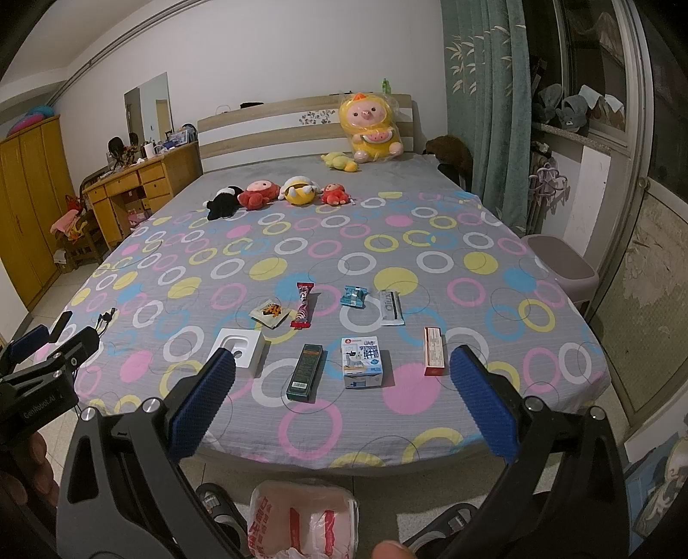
**Estimate the distance between the camera and the bed seen at (430,400). Report lengths in centimetres.**
38.8cm

**Say which is more distant from the camera: the spot at (274,314) or the spot at (382,195).**
the spot at (382,195)

**Q: distance between the bed seen at (430,400) and the spot at (274,314)? Report lengths in centimetres.**
36.8cm

**How much larger is the depth of the spot at (139,148) than that of the spot at (474,184)? Report lengths in centimetres.**
36.7cm

**Camera-to-spot at (228,212) range? Report lengths in centimetres.**
112.2cm

**From the camera, how far is the spot at (372,154)? Report lengths in centimetres.**
162.9cm

**In this picture, how far from the camera is the spot at (567,217)? Report lengths in centimetres.**
92.5cm

**What's the 3D distance the spot at (139,148) to the spot at (474,184)? Report lengths in centimetres.**
289.2cm

